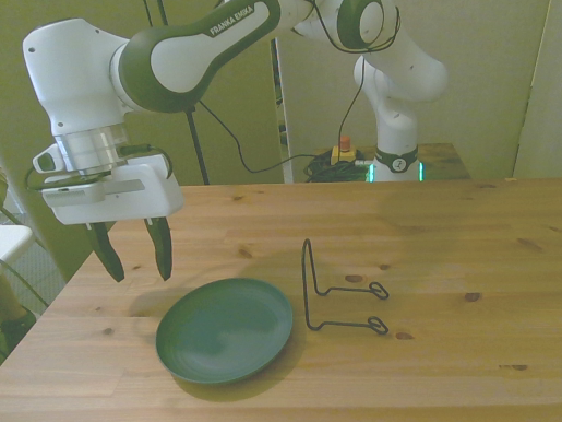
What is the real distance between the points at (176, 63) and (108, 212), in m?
0.230
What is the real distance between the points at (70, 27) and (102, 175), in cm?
17.8
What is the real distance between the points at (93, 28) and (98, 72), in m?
0.057
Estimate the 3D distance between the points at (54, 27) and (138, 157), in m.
0.170
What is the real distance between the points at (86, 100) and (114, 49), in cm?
8.4
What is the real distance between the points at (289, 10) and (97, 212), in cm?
41.9
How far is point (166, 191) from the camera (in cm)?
55.6
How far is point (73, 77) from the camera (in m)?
0.509
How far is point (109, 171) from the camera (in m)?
0.559
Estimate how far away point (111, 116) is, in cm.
54.9
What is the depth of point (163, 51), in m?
0.491
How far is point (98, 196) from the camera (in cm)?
58.0
